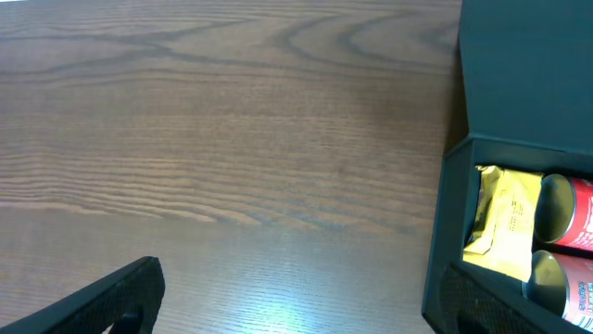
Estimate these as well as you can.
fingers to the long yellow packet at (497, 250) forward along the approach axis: 16.2cm.
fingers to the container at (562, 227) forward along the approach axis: 14.9cm.
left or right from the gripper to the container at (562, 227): Right.
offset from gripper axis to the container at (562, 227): Right by 24.1cm; down by 9.6cm.
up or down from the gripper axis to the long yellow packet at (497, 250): Down.
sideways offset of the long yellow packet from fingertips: Right by 20.0cm.
